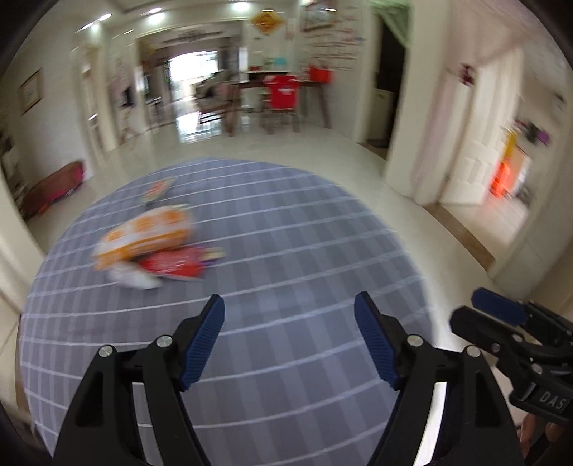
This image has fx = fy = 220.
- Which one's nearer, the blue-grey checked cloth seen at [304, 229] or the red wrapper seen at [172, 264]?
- That's the red wrapper.
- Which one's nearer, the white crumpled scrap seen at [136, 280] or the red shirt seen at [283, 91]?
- That's the white crumpled scrap.
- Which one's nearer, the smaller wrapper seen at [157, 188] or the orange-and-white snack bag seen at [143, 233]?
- That's the orange-and-white snack bag.
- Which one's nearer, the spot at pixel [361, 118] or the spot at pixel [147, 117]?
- That's the spot at pixel [361, 118].
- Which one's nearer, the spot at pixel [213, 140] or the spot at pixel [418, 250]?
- That's the spot at pixel [418, 250].
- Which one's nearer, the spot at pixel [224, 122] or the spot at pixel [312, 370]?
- That's the spot at pixel [312, 370].
